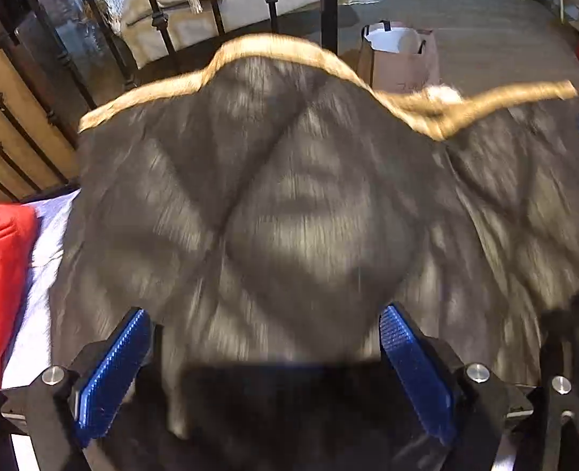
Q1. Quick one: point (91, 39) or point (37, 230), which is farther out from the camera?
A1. point (91, 39)

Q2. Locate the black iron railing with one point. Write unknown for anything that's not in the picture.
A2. (159, 21)

